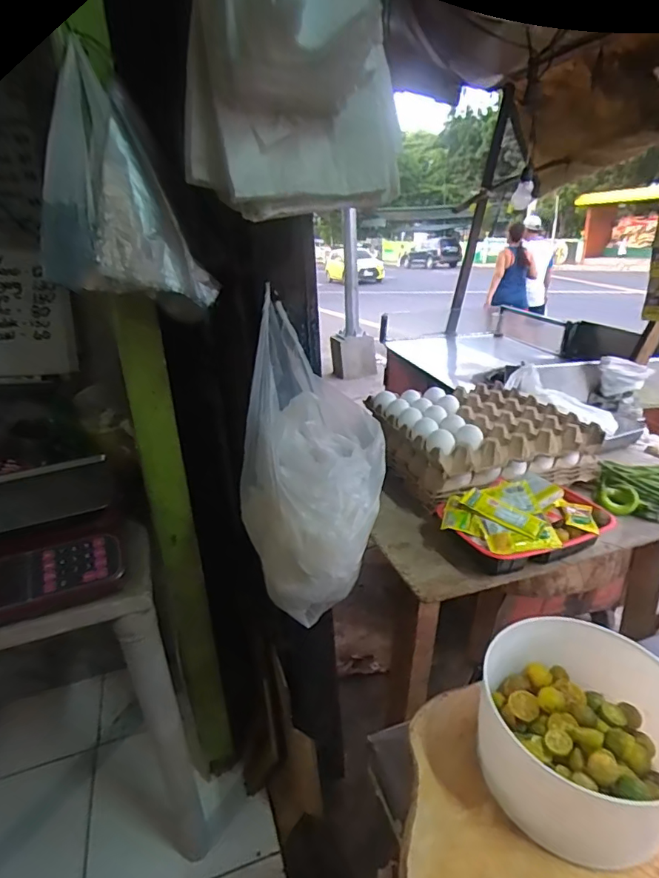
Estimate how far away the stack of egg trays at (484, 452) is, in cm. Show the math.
Edges: (386, 449), (603, 435)
Physical span ≈ 37.5 cm
Span in pixels = sqrt((603 - 386)^2 + (449 - 435)^2) = 217 px
Focal length ≈ 490 px
Depth = focal length * physical span / span in pixels = 490 * 37.5 / 217 = 84.7 cm
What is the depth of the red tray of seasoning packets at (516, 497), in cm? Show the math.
Edges: (436, 508), (615, 523)
Physical span ≈ 24.1 cm
Span in pixels = sqrt((615 - 436)^2 + (523 - 508)^2) = 180 px
Depth = focal length * physical span / span in pixels = 490 * 24.1 / 180 = 65.6 cm
